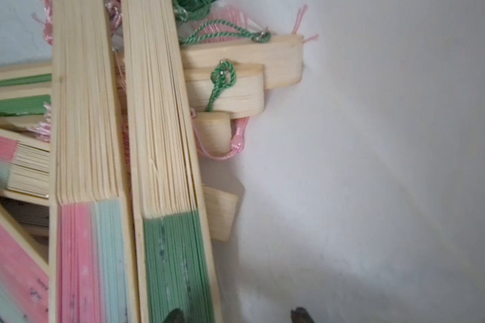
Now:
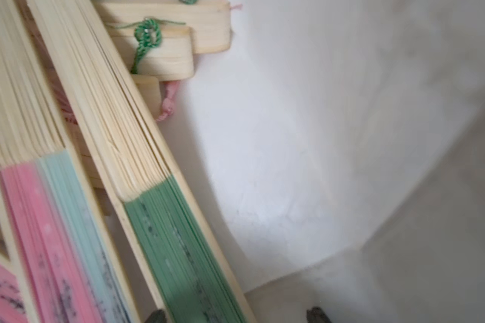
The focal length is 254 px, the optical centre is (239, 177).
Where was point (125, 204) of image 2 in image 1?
moved
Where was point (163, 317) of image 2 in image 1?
on the gripper
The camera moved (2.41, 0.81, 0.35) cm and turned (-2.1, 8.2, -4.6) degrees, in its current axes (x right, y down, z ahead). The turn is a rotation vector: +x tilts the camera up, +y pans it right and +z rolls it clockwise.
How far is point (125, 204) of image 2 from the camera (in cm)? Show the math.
In image 1: it moved, so can't triangulate
Estimated depth ≈ 10.2 cm
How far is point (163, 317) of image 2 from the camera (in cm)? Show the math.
In image 1: it moves with the camera, so can't triangulate
Estimated depth ≈ 8.9 cm
